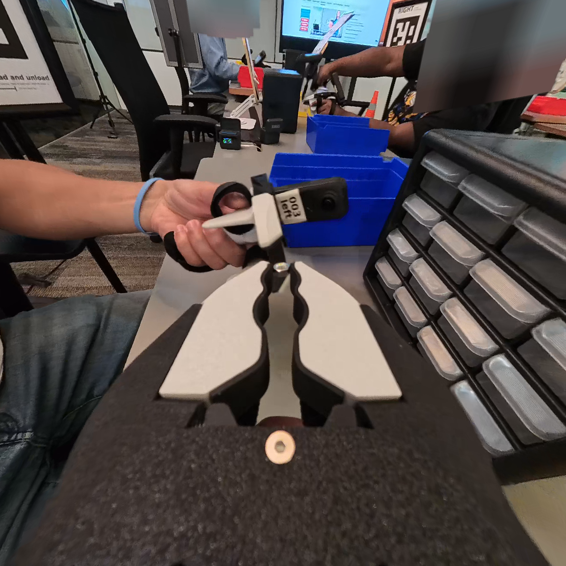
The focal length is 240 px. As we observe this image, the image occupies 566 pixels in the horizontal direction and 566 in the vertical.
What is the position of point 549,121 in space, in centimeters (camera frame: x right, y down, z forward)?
(210.8, -127.5, 188.0)

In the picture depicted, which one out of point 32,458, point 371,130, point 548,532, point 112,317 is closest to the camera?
point 548,532

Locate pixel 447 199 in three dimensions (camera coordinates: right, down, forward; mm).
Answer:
(162, -82, 234)

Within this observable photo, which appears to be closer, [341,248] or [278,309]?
[278,309]

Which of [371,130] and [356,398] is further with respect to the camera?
[371,130]

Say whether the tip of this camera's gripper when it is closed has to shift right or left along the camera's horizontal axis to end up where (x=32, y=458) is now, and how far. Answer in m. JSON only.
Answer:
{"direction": "left", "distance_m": 0.307}

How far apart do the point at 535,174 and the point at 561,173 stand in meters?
0.02

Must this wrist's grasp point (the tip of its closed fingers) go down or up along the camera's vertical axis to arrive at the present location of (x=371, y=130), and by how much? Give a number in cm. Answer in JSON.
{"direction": "up", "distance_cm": 55.1}

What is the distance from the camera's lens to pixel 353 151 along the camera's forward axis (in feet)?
3.04

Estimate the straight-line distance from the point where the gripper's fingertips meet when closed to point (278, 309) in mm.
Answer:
197

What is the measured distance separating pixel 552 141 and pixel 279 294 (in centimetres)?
34.1

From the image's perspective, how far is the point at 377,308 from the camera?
0.35 meters

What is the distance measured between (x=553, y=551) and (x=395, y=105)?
1.58 metres

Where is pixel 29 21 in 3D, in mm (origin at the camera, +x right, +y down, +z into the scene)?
(-452, -466, 423)

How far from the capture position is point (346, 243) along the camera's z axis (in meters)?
0.45

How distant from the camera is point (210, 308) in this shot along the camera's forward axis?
92 millimetres

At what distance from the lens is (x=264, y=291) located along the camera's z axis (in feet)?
0.33

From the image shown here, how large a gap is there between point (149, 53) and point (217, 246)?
5213 millimetres

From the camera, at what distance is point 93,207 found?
301mm

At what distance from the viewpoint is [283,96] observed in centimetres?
103.3

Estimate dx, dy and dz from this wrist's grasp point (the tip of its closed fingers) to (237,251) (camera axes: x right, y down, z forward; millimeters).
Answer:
(-46, -23, 101)

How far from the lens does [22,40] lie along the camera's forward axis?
42.7cm

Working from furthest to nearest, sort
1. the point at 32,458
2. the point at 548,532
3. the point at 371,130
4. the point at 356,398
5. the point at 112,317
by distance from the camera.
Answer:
the point at 371,130
the point at 112,317
the point at 32,458
the point at 548,532
the point at 356,398

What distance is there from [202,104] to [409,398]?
1.80 m

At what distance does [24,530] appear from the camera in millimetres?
257

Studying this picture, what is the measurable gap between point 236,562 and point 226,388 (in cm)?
3.3
